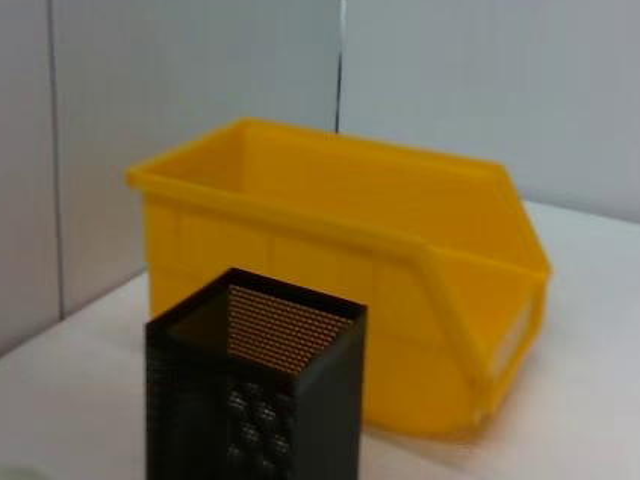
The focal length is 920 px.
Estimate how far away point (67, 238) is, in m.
0.614
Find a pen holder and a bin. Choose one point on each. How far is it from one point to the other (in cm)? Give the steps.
Pen holder: at (256, 397), depth ≈ 36.1 cm
Bin: at (348, 255), depth ≈ 47.8 cm
Difference across the image ≈ 6.5 cm
Depth difference = 47.8 - 36.1 = 11.7 cm
Total distance = √(difference across the image² + depth difference²) = √(6.5² + 11.7²) = 13.4 cm
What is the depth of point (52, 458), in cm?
47.7
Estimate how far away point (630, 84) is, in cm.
80.2
